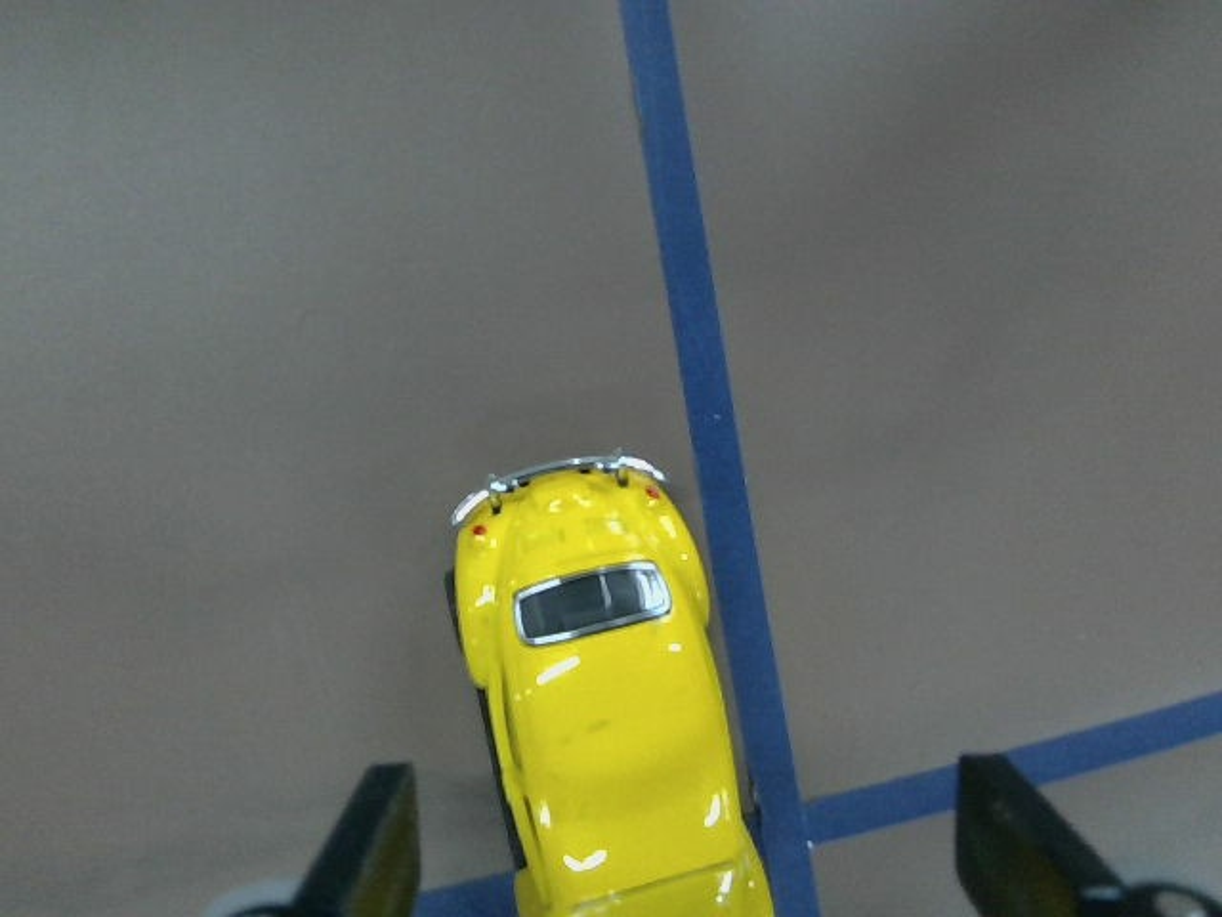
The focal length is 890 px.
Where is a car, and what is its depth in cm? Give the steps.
Position in the image: (579, 587)
Opposite edges: (486, 724), (716, 677)
Apparent span = sqrt((716 - 486)^2 + (724 - 677)^2) = 235 px
Actual span ≈ 4.1 cm
Depth = focal length * actual span / apparent span = 890 * 4.1 / 235 = 15.5 cm
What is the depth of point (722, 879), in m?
0.154
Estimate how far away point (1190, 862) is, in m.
0.206
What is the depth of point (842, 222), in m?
0.188
